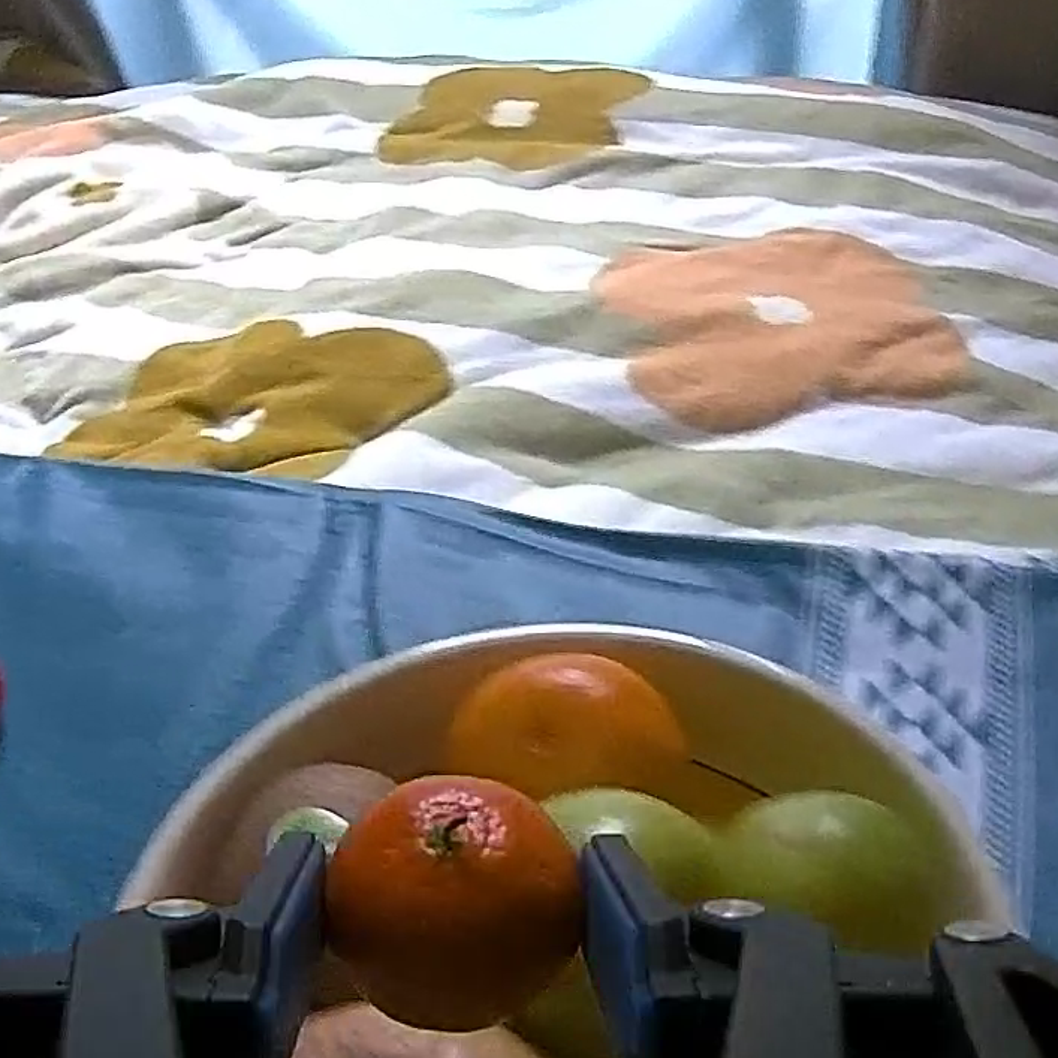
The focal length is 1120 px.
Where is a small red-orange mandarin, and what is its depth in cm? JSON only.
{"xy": [454, 919], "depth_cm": 12.5}
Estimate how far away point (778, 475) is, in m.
0.687
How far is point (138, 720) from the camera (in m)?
0.332
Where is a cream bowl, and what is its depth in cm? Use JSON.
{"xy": [229, 777], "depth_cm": 26.9}
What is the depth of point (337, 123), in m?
1.171
